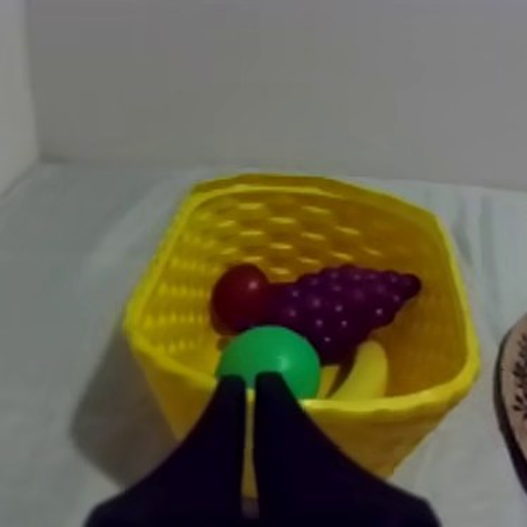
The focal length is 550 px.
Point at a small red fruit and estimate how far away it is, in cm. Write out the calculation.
Pixel: (240, 296)
Edge pixels: (210, 299), (267, 299)
Size in the image = 267 - 210 = 57 px
Real size: about 4.3 cm
Distance from the camera = focal length * real size / size in the image = 550 * 4.3 / 57 = 41.5 cm
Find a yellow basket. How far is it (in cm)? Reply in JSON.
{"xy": [187, 238], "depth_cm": 37.1}
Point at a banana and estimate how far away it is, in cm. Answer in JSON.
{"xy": [367, 377], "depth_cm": 34.8}
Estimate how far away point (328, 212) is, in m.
0.415
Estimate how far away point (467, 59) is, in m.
0.557
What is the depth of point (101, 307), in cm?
44.0
